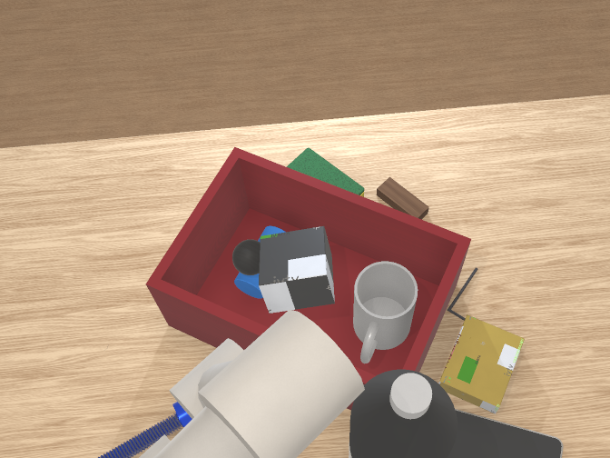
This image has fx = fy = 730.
**Tell me which of the box located at [481, 363] and the spot at pixel [442, 137] sits nearer to the lens.**
the box located at [481, 363]

**how far apart the spot at pixel [162, 280] and the ball located at [247, 257]**
0.103m

**What's the spatial distance between the spot at pixel [141, 8] and the spot at pixel [447, 369]?**
1.934m

**Along the viewing direction, how far away is the hex key located at [459, 294]?**
0.900m

**What's the z-distance of the ball located at [247, 257] from the camera?**
0.847m

